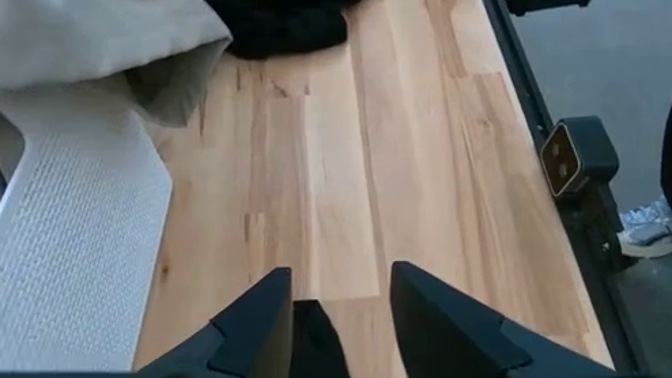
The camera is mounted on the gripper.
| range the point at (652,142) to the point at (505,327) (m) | 1.414 |
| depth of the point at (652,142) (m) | 1.226 |
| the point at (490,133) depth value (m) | 0.392 |
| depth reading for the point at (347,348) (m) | 0.307 |
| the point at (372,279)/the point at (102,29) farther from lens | point at (372,279) |
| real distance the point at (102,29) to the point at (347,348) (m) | 0.246 |
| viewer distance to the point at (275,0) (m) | 0.464 |
